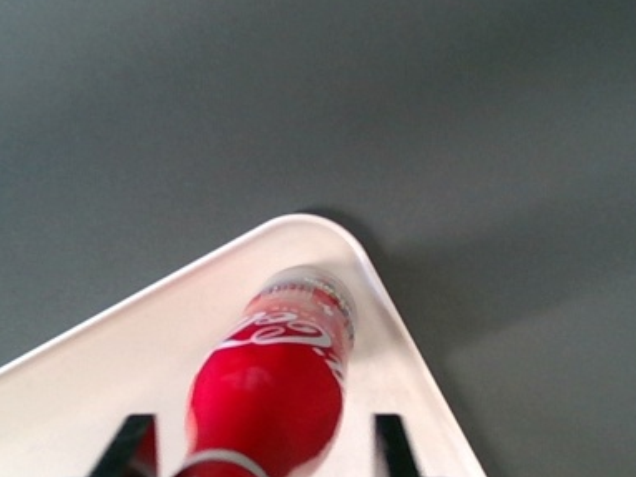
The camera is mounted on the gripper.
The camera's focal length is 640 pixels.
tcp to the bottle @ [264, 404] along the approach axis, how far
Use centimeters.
1.3cm
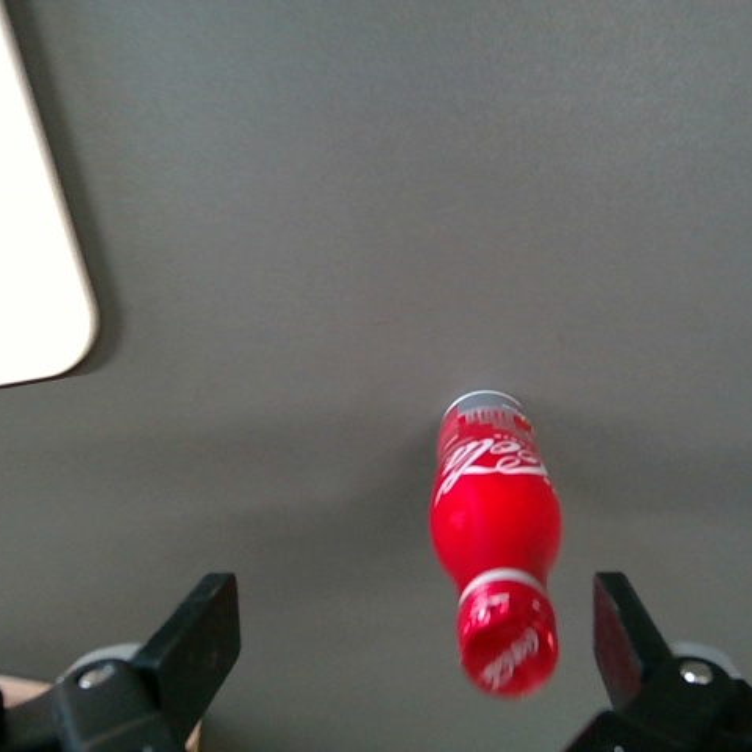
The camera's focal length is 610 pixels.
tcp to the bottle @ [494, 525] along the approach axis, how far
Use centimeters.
3.5cm
